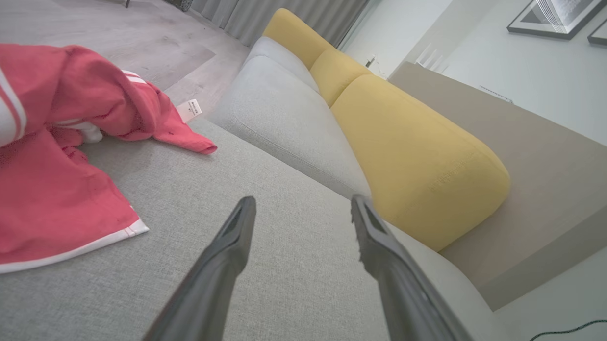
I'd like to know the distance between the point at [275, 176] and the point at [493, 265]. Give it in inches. ~31.2 inches
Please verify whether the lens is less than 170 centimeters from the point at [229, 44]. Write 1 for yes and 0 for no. 0
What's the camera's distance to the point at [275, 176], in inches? ~16.6 inches
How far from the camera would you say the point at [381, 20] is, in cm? ~256.5 centimeters
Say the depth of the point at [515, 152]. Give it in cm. ~85.3 centimeters
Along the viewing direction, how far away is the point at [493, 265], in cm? ~74.0 centimeters
